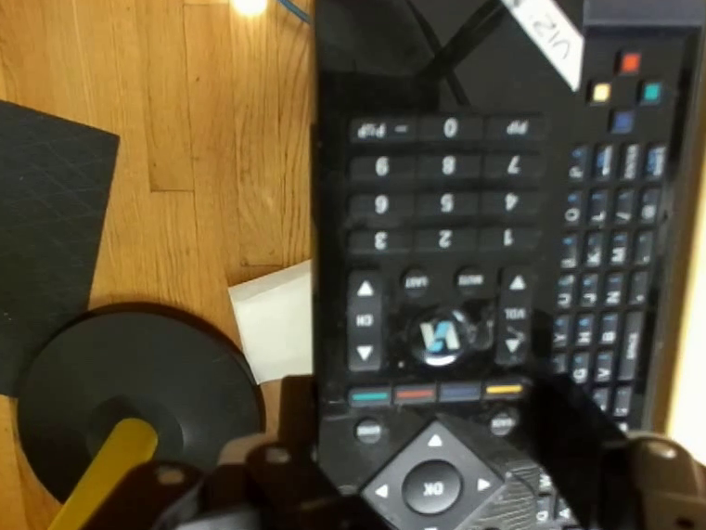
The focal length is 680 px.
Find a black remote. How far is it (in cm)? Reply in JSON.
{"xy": [505, 176], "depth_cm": 15.0}
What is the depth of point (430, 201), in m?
0.150
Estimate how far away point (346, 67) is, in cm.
14.2
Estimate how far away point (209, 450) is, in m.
0.961
